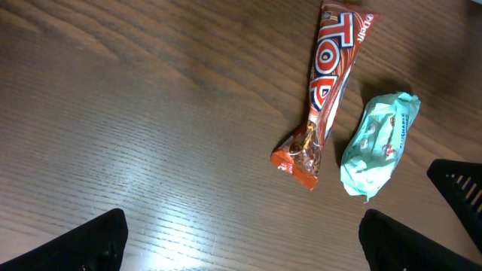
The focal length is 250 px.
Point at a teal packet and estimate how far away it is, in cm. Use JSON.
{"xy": [372, 155], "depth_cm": 24.2}
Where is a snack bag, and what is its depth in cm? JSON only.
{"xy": [347, 19], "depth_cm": 21.4}
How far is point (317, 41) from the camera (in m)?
0.227
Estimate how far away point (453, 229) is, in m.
0.327
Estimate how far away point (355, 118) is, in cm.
26.7
